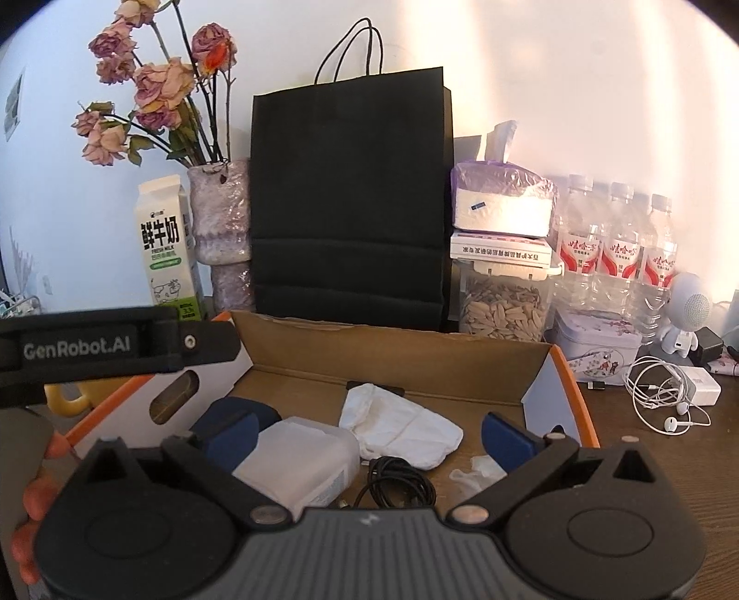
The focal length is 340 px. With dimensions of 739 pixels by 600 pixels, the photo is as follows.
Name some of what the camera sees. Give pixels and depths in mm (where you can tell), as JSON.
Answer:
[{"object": "translucent plastic case", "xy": [300, 453], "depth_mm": 202}, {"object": "tin", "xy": [596, 350], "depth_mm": 321}, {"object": "seed jar", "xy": [503, 304], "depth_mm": 355}, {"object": "coiled black cable", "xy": [396, 484]}, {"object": "crumpled tissue", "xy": [475, 470], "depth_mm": 181}, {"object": "white cloth bag", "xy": [396, 424], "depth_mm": 280}]

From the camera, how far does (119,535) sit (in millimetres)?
40

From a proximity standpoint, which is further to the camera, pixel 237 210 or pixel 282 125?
pixel 237 210

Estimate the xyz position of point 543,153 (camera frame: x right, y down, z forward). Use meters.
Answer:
(0.227, -0.237, 0.367)

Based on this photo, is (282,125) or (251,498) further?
(282,125)

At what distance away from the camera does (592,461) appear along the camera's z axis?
0.073 m

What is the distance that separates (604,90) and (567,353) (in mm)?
367

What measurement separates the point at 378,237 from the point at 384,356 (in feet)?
0.460

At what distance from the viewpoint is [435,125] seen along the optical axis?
0.967 feet

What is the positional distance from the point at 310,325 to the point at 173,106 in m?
0.330

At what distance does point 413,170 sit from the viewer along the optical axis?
1.071 ft

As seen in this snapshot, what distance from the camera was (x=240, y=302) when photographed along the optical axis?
19.45 inches

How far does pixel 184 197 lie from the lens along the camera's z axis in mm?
421

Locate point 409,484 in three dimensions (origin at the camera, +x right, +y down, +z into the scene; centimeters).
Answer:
(2.6, 10.3, 21.7)

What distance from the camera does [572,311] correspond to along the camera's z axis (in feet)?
1.211

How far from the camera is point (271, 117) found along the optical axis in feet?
1.170

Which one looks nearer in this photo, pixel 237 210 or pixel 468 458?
pixel 468 458

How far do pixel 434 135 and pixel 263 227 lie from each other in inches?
9.69
